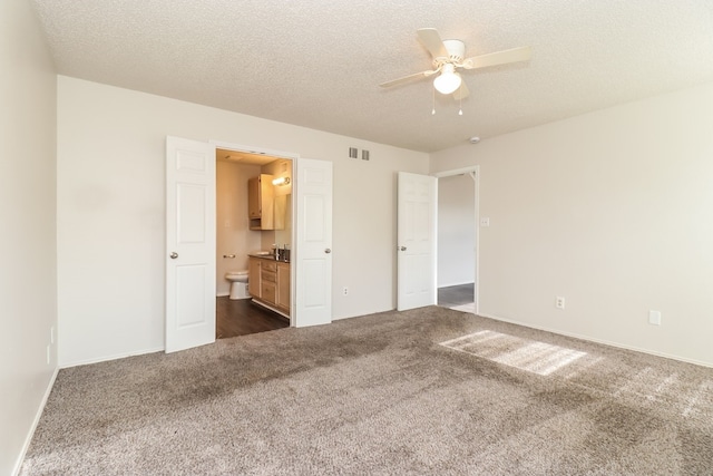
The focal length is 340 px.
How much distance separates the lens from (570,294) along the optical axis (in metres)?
3.86

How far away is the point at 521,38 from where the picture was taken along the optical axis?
2311mm

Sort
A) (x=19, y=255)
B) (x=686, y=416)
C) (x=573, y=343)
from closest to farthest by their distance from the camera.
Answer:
(x=19, y=255) < (x=686, y=416) < (x=573, y=343)

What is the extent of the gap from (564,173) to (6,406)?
4.86 m

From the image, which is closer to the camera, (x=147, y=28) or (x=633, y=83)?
(x=147, y=28)

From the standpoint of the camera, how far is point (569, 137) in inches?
151

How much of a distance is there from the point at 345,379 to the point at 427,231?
3147 millimetres

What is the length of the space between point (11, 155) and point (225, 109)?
2316 mm

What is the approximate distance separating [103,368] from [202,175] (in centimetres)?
193

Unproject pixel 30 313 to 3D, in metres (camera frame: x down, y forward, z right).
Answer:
(0.44, 1.97, -1.89)

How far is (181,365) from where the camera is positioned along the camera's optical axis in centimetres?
296

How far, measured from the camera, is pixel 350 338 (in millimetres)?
3760

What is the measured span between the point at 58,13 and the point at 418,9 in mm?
2208

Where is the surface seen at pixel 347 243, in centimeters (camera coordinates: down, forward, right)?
(8, 470, -13)

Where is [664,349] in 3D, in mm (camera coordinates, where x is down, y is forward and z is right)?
(1055, 3221, 2916)

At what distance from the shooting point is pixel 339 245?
15.2ft

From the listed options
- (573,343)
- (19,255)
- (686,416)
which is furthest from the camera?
(573,343)

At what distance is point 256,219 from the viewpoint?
624cm

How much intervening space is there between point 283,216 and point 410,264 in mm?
2255

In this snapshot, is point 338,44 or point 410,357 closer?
point 338,44

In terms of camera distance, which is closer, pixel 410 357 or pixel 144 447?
pixel 144 447

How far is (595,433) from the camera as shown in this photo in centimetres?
199

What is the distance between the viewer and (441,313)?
15.9 feet
